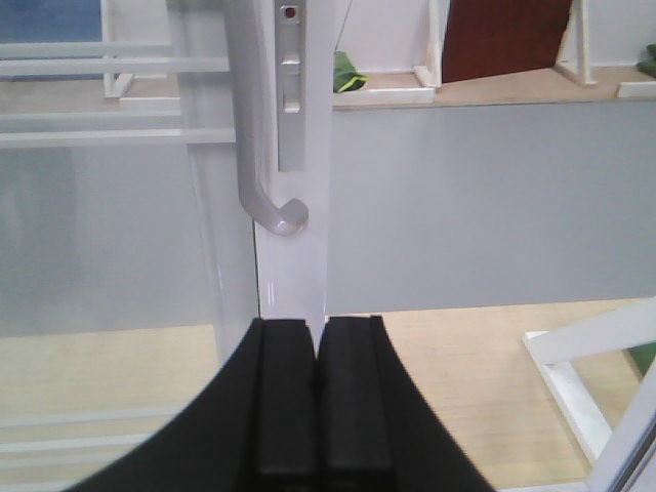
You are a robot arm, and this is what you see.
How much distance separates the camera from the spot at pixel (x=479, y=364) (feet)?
4.1
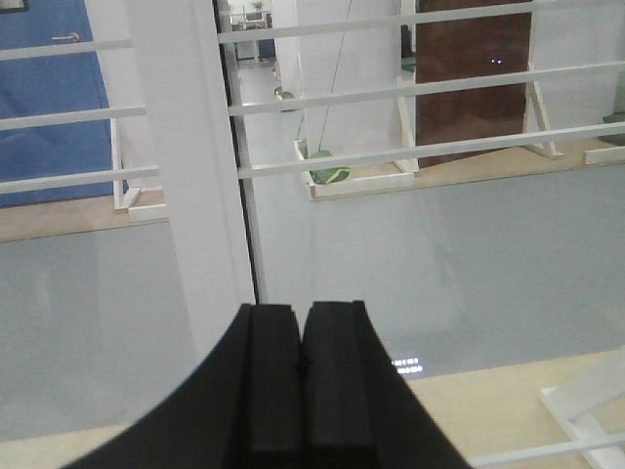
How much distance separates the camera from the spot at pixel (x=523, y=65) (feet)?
1.7
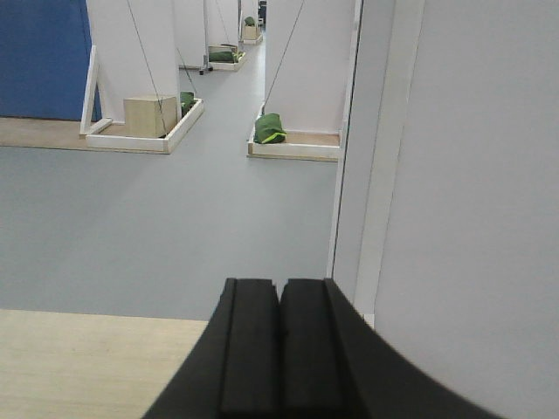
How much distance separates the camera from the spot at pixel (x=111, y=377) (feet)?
3.9
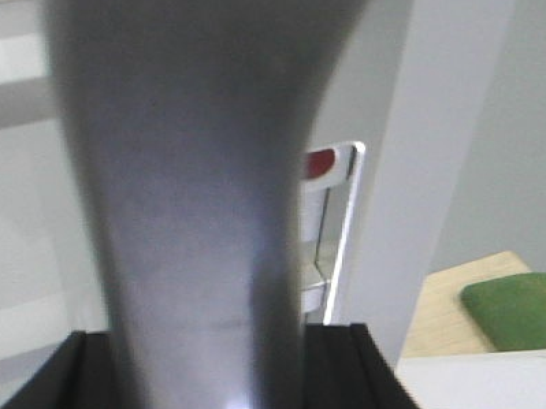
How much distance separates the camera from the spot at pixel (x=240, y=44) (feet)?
0.2
